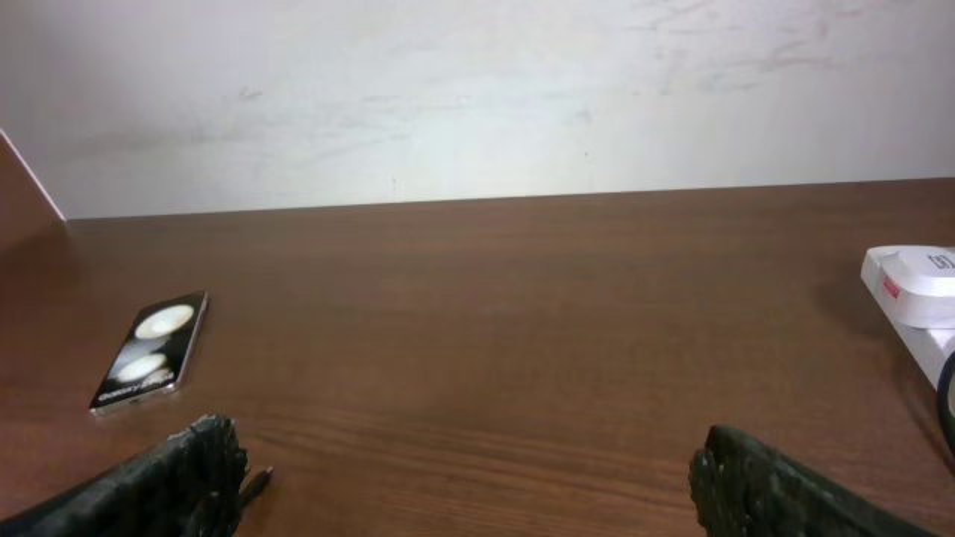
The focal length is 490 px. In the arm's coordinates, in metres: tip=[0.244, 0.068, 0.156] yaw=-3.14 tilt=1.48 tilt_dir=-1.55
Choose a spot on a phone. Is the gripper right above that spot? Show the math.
Phone: pixel (143, 375)
Spot straight below the gripper: below the picture
Offset right in the picture ≈ -0.321 m
Offset up in the picture ≈ 0.250 m
Picture right, in the arm's axes = (cos(yaw), sin(yaw)) = (cos(-3.14), sin(-3.14)) = (-1.000, -0.002)
Picture up, in the arm's axes = (-sin(yaw), cos(yaw)) = (0.002, -1.000)
Move = offset right × picture right + offset up × picture up = -0.321 × (-1.000, -0.002) + 0.250 × (0.002, -1.000) = (0.322, -0.249) m
New position = tip + move = (0.244, 0.068) + (0.322, -0.249) = (0.566, -0.181) m
Distance to move = √(0.322² + (-0.249)²) = 0.407 m
Lined up (within 0.02 m)? 0.407 ≥ 0.02, so no
